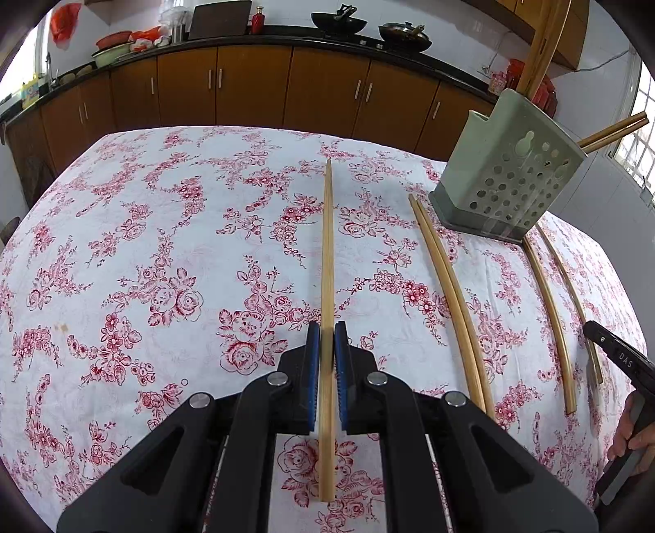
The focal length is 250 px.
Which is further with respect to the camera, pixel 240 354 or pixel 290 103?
pixel 290 103

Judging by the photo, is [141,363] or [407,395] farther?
[141,363]

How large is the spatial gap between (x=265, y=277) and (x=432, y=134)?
1.46 metres

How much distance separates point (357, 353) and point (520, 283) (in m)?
0.20

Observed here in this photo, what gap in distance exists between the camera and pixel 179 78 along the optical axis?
884 millimetres

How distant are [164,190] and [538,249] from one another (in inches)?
17.11

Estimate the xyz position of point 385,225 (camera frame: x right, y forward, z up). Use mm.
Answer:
(48, 201, 33)

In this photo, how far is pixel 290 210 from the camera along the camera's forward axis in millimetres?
191

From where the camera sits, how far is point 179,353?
0.11 metres

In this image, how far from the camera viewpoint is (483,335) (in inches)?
5.90

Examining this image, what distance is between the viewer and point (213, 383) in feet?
0.34

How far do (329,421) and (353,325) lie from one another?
0.06 meters

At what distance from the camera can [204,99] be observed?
101.9 cm

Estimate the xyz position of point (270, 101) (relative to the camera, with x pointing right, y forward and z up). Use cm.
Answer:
(-29.0, 107.7, 85.0)

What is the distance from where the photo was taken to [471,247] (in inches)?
8.26

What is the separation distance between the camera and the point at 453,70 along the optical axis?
1256 mm

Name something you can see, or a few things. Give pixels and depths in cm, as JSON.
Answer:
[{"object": "long bamboo chopstick", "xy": [327, 245], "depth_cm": 16.9}, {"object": "pale green perforated utensil holder", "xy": [508, 180], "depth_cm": 17.4}, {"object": "flowered tablecloth", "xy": [163, 245], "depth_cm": 14.7}]

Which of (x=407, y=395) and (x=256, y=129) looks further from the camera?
(x=256, y=129)
